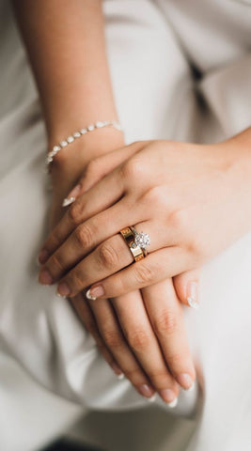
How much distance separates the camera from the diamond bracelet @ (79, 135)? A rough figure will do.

Approximately 50 centimetres.

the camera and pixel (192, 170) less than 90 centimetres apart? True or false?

True.

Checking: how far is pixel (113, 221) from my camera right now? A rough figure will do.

Approximately 44 centimetres.

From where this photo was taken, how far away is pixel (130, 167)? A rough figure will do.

Approximately 44 centimetres.

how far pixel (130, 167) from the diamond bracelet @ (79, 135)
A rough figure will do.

Approximately 7 centimetres.

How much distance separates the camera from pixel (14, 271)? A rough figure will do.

Approximately 48 centimetres.

